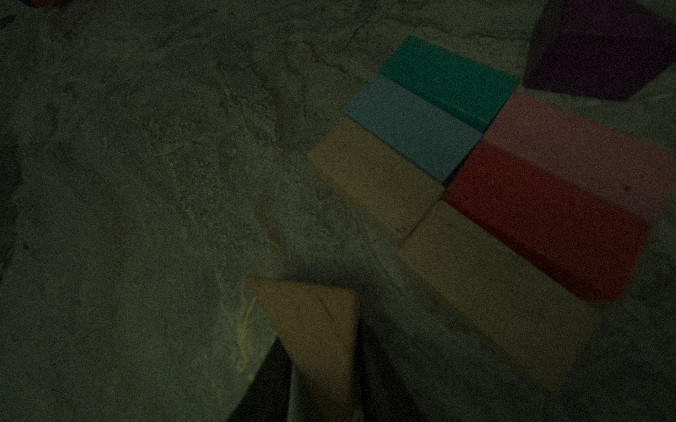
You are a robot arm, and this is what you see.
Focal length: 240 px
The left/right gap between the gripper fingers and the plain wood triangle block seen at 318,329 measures 4 mm left.
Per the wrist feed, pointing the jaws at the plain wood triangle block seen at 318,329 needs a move up.
